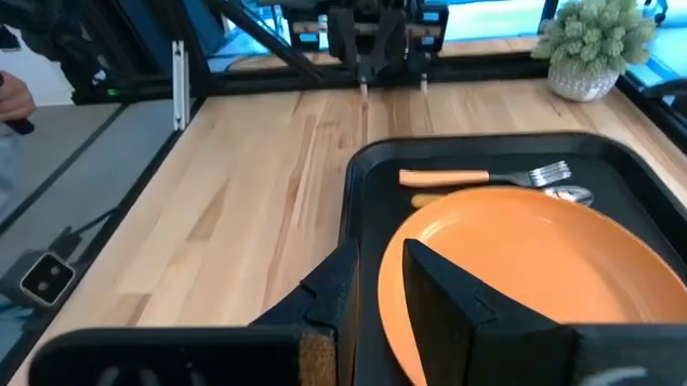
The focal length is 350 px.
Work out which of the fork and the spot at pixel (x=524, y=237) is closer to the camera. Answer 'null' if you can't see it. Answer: the spot at pixel (x=524, y=237)
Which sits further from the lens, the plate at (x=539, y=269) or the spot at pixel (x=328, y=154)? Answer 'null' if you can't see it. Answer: the spot at pixel (x=328, y=154)
